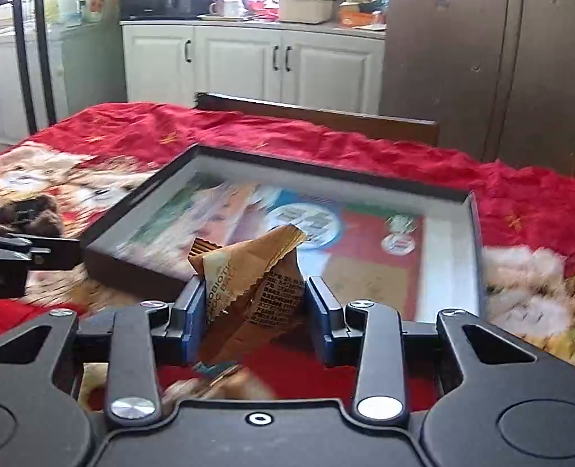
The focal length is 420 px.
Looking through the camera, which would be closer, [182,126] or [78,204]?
[78,204]

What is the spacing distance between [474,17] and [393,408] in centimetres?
139.8

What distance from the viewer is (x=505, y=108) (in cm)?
123.7

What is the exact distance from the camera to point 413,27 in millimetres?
1205

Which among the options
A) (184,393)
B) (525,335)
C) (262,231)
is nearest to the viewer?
(184,393)

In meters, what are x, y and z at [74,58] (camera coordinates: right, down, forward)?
(-1.118, -0.899, 1.864)

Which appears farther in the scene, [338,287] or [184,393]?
[338,287]

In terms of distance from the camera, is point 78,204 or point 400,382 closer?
point 400,382

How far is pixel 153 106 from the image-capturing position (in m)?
0.69

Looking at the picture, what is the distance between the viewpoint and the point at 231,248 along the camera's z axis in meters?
0.13

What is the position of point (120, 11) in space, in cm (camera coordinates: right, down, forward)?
(-89.7, -118.4, 190.6)

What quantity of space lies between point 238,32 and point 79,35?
0.87 meters

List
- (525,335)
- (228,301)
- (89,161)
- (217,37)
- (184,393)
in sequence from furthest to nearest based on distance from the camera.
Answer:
(217,37)
(89,161)
(525,335)
(184,393)
(228,301)

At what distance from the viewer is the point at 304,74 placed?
176.8 centimetres

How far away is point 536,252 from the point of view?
385mm

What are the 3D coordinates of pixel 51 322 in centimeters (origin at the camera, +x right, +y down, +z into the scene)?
(-5.0, 2.0, 7.9)

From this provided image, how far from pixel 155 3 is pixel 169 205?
6.054 ft

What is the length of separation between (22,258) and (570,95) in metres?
1.51

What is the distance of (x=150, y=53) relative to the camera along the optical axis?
1.95 metres

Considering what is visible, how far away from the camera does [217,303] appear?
12.6 cm

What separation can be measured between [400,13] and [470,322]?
1.36 meters

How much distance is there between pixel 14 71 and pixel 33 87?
64.5cm

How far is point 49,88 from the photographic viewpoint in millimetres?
1689
